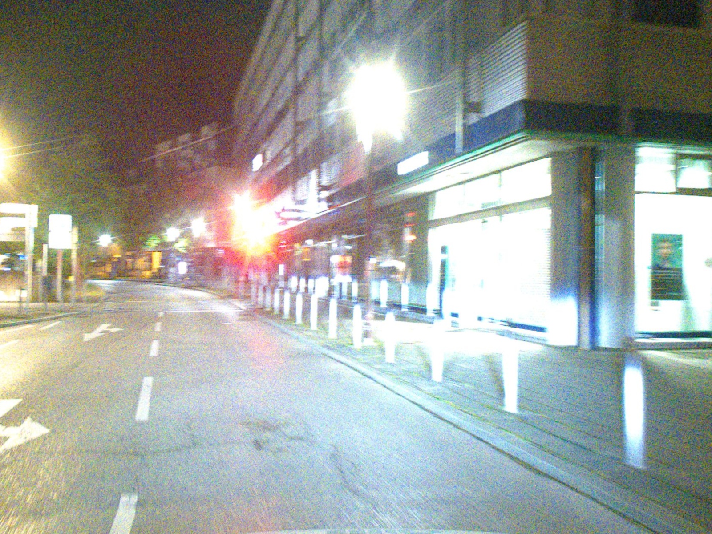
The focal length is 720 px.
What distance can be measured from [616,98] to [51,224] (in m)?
33.2

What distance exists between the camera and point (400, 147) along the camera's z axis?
18.3 meters

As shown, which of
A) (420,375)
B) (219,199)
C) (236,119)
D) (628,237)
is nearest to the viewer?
(420,375)

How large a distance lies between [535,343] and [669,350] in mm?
2430

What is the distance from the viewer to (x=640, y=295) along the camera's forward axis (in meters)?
12.7

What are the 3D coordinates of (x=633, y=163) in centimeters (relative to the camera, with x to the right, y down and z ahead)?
(497, -177, 1294)

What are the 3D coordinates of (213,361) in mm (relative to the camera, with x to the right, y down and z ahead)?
(-2422, 1519, 12160)

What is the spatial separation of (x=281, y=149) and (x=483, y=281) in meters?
22.1

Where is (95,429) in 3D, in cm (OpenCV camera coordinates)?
(-253, 151, 697)

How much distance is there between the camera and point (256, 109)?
4943cm

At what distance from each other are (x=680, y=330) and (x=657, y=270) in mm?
1108

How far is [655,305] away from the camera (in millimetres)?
14108

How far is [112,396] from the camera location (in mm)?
8694

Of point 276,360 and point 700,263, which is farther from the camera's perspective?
point 700,263

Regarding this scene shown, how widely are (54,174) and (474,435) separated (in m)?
36.7

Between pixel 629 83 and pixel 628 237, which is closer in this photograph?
pixel 629 83

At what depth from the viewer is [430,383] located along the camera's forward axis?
897 centimetres

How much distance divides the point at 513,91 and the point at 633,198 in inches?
115

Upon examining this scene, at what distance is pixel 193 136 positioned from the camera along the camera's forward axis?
79.5m

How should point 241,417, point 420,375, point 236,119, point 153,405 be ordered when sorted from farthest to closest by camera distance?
1. point 236,119
2. point 420,375
3. point 153,405
4. point 241,417

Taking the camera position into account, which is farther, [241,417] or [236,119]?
[236,119]

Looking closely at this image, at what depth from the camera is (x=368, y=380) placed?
9.78 m

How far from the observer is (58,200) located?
125 feet
